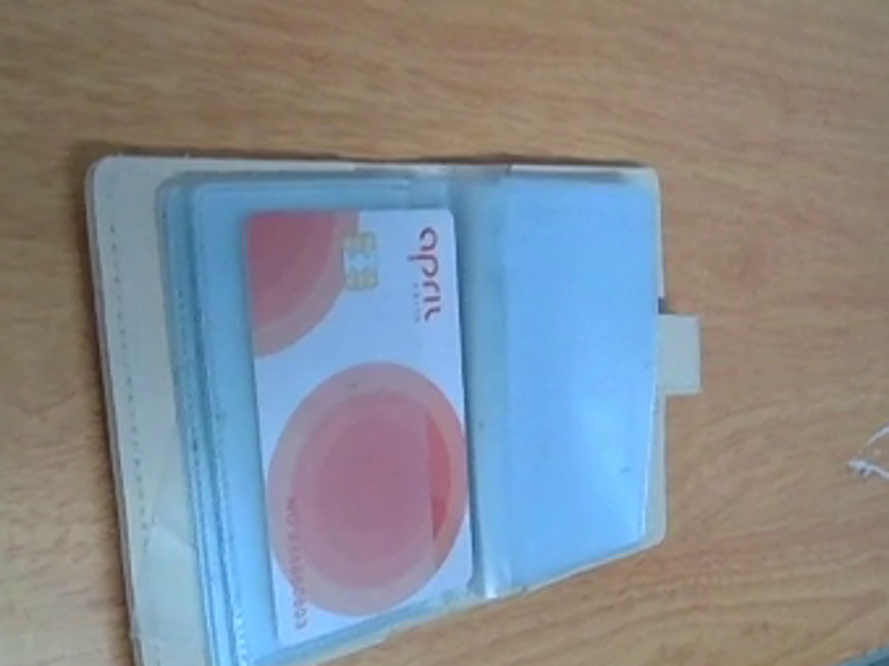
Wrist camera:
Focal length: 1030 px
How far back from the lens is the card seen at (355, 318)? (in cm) About 21.0 cm
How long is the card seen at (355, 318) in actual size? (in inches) About 3.3 in
